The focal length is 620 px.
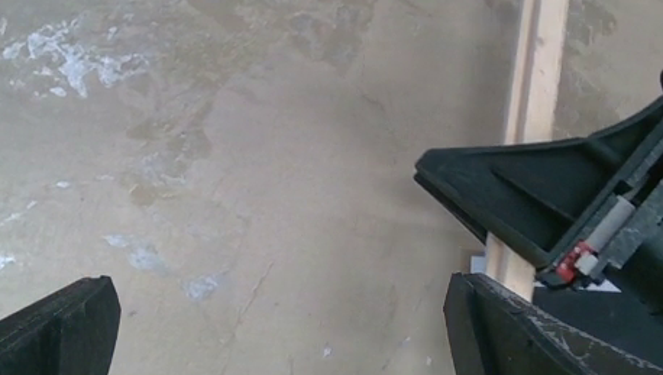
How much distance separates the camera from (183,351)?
13.87 inches

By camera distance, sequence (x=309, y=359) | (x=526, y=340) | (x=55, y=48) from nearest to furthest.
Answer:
(x=526, y=340)
(x=55, y=48)
(x=309, y=359)

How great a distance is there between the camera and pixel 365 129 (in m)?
0.410

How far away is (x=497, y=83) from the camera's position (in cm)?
45.2

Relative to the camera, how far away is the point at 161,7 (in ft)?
1.216

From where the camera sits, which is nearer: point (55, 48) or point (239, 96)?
point (55, 48)

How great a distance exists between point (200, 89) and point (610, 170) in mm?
230

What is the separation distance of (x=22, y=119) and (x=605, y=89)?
1.361 ft

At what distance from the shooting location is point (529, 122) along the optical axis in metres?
0.329

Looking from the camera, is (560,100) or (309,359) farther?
(560,100)

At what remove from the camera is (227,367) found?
0.360 metres

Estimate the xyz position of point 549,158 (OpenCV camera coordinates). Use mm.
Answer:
(104, -14, 300)

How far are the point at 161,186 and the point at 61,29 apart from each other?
4.15 inches

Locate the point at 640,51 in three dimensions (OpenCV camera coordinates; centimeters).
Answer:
(25.0, -11.0, 50.7)

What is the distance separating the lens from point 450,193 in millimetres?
306

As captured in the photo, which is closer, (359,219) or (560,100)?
(359,219)

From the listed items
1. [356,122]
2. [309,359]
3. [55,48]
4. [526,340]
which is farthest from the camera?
[356,122]

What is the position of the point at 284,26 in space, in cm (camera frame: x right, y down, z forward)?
(-3.0, -10.3, 39.8)

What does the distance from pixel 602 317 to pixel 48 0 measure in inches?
16.60

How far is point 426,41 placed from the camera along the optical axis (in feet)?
1.428

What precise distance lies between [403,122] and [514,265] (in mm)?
145

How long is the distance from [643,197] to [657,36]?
11.80 inches

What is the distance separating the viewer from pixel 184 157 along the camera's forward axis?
14.39 inches
